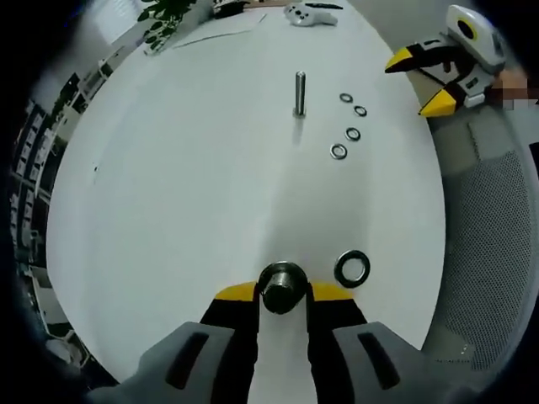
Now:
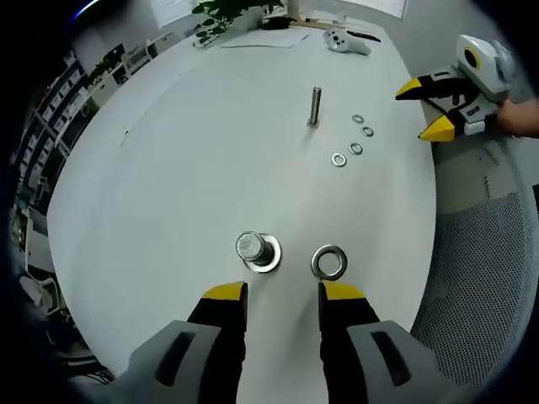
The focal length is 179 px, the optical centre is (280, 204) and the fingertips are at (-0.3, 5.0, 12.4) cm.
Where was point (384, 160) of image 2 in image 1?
[384, 142]
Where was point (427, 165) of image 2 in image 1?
[427, 138]
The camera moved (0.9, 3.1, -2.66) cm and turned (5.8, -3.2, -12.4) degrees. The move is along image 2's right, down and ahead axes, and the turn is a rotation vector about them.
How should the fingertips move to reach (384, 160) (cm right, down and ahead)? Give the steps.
In image 1: (384, 142)
Lens distortion: large, but it has little effect on this depth
Without the rotation = (384, 142) rotated by (-5.8, 3.2, 12.4) degrees = (404, 185)
Disparity in y = 185 - 160 = 25 px
Pixels from centre = 185 - 204 = -19 px
Depth = (focal length · move down - pixels from centre · move ahead) / disparity = (179 · 3.1 - (-19) · (-2.66)) / 25 = (554.9 - 50.54) / 25 = 504.36 / 25 = 20.2 cm
Right of the camera ≈ 13.7 cm
Down from the camera ≈ -5.9 cm
From the fingertips = (right, down, depth) - fingertips = (13.7, -5.9, 20.2) - (-0.3, 5.0, 12.4) = (14.0, -10.9, 7.8) cm
If I closed now, would that point be between the fingertips? no
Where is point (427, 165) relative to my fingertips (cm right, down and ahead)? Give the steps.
In image 1: (427, 138)
Lens distortion: large, but it has little effect on this depth
Without the rotation = (427, 138) rotated by (-5.8, 3.2, 12.4) degrees = (450, 190)
Disparity in y = 190 - 165 = 25 px
Pixels from centre = 190 - 204 = -14 px
Depth = (focal length · move down - pixels from centre · move ahead) / disparity = (179 · 3.1 - (-14) · (-2.66)) / 25 = (554.9 - 37.24) / 25 = 517.66 / 25 = 20.7 cm
Right of the camera ≈ 23.4 cm
Down from the camera ≈ -6.3 cm
From the fingertips = (right, down, depth) - fingertips = (23.4, -6.3, 20.7) - (-0.3, 5.0, 12.4) = (23.7, -11.3, 8.3) cm
If I closed now, would that point be between the fingertips? no
